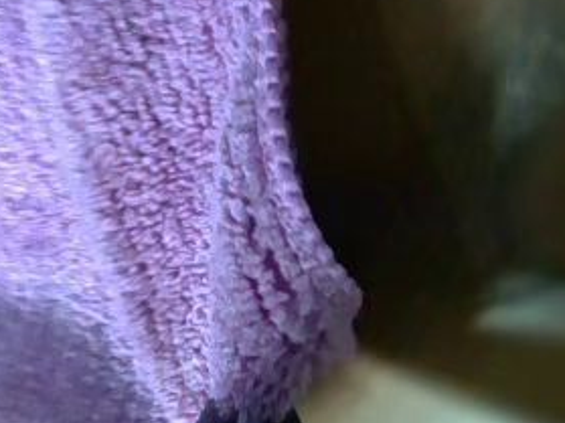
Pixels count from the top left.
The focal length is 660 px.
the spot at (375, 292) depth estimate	97 millimetres.
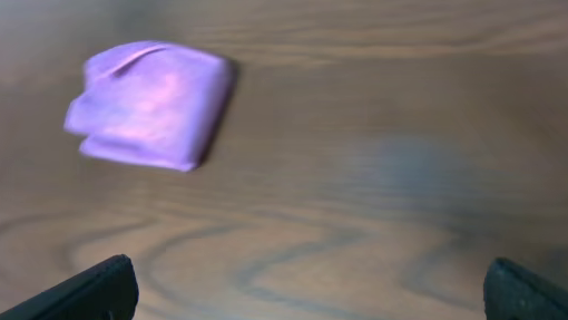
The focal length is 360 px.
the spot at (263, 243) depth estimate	314 millimetres.
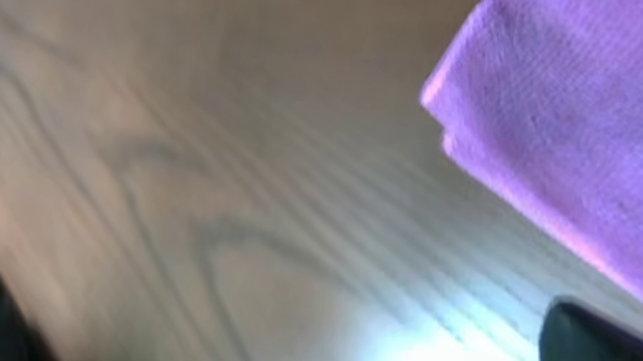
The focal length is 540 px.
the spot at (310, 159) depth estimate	233 millimetres.
